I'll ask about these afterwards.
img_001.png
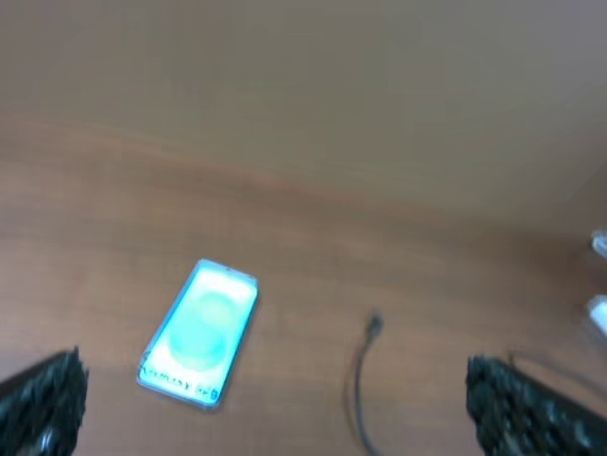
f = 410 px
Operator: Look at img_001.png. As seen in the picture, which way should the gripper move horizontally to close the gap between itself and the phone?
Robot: left
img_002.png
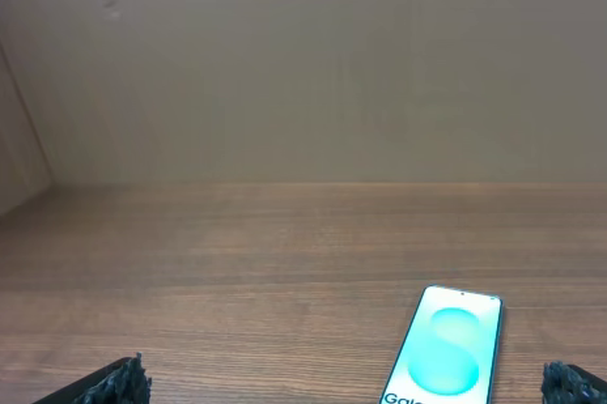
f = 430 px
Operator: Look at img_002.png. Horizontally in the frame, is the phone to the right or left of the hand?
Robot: right
